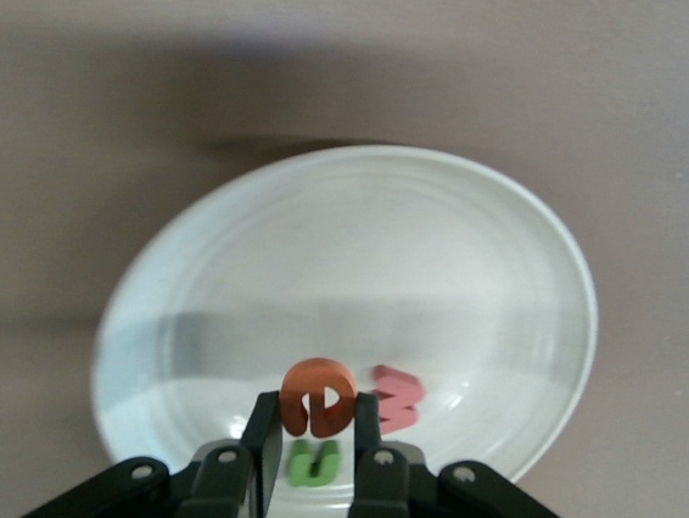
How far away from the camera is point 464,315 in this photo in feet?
0.68

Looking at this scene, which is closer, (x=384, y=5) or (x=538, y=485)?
(x=384, y=5)

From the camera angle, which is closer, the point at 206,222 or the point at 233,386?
the point at 206,222

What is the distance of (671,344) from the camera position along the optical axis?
241 millimetres

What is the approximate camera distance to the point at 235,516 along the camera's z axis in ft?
0.30

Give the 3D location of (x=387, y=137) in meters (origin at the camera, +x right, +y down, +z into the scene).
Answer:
(0.016, -0.045, 0.172)

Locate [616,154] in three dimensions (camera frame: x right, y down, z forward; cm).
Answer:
(11.2, -4.3, 19.0)

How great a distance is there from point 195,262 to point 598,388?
21.2 cm

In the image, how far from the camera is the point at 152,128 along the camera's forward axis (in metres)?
0.16

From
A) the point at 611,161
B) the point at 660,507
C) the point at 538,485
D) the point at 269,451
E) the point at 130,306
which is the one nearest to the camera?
the point at 269,451

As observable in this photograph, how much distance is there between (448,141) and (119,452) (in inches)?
6.82

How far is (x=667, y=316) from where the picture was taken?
232 mm

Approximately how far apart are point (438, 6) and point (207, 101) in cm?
8.4

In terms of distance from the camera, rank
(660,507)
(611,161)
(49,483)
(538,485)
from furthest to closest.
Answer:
(660,507) → (538,485) → (49,483) → (611,161)

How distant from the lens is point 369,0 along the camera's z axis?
0.500ft

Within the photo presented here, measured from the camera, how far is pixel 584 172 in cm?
19.1

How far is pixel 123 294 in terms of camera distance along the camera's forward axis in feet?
0.52

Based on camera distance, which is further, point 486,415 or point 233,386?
point 486,415

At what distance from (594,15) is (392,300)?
0.429ft

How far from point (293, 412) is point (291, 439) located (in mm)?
82

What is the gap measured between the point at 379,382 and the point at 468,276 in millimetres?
61

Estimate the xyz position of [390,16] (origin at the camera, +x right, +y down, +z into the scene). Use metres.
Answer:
(0.015, -0.081, 0.155)

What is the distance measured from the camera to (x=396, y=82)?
0.16 meters
